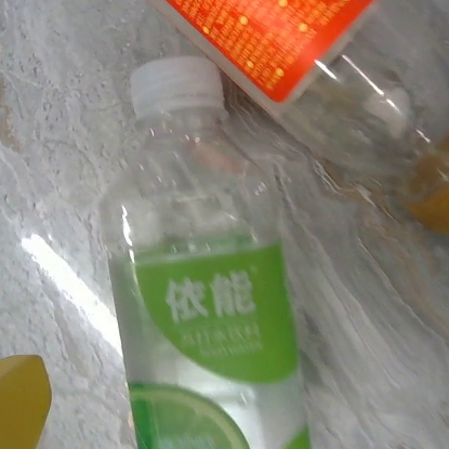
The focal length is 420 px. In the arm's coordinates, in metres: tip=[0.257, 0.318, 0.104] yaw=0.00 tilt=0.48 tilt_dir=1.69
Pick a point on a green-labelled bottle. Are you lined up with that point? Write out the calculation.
Green-labelled bottle: at (205, 325)
Spot straight below the gripper: (260, 335)
Error right in the image ≈ -0.016 m
Error up in the image ≈ 0.003 m
Image right, in the arm's axes = (cos(yaw), sin(yaw)) = (cos(0.00), sin(0.00)) = (1.000, 0.000)
Image up, in the arm's axes = (-sin(yaw), cos(yaw)) = (0.000, 1.000)
Move = error right × image right + error up × image up = -0.016 × (1.000, 0.000) + 0.003 × (0.000, 1.000) = (-0.016, 0.003) m
Goal = tip + move = (0.257, 0.318) + (-0.016, 0.003) = (0.241, 0.321) m
Length of the move = √((-0.016)² + 0.003²) = 0.016 m
Lined up (within 0.02 m)? 0.016 < 0.02, so yes
